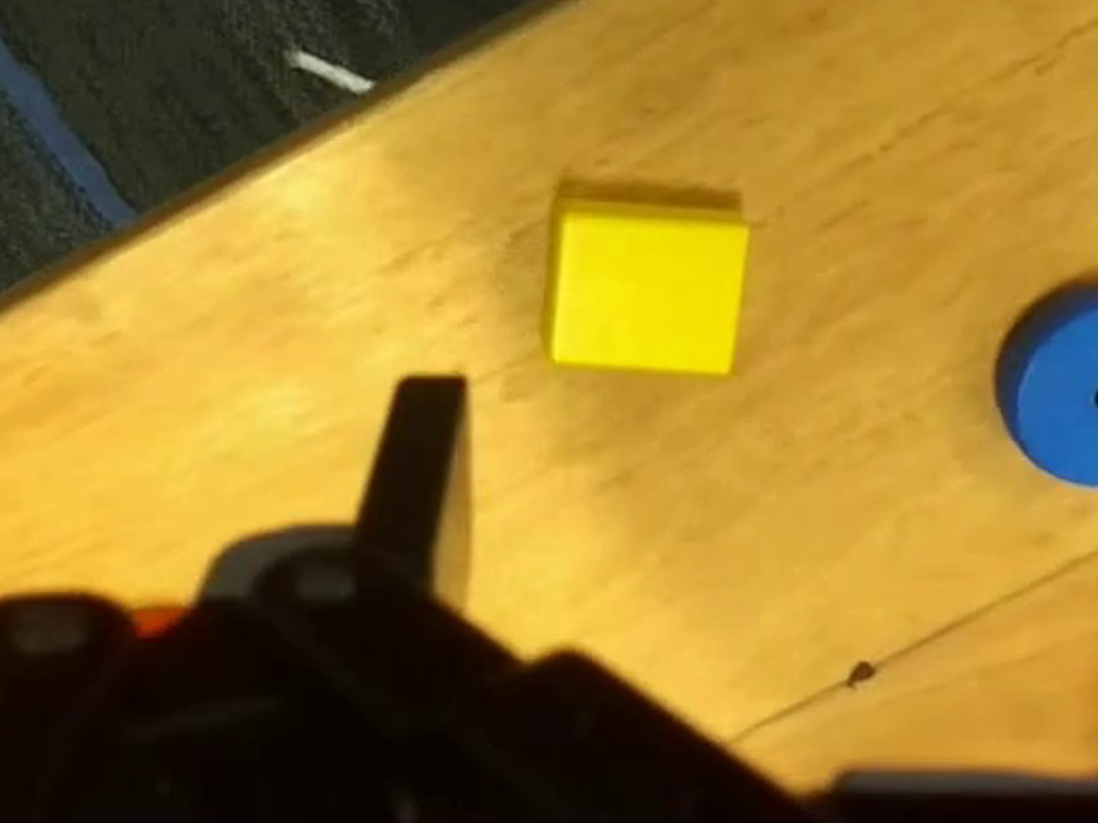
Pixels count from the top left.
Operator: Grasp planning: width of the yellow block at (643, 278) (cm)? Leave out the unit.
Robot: 3.2
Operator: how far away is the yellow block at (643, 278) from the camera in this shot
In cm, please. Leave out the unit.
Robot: 25.7
